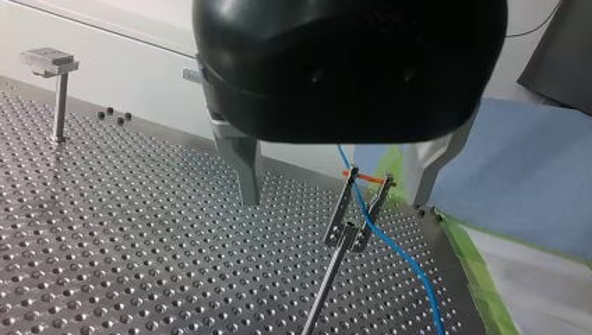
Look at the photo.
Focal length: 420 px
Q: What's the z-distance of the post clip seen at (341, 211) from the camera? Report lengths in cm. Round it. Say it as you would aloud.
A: thirty centimetres
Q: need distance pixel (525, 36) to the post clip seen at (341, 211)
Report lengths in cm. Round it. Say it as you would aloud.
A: one hundred eighteen centimetres
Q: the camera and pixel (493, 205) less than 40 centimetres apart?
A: no
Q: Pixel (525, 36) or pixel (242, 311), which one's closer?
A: pixel (242, 311)
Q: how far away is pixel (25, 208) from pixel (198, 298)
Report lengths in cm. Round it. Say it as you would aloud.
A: nineteen centimetres
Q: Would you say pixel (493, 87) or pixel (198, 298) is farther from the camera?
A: pixel (493, 87)
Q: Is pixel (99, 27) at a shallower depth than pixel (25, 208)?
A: no
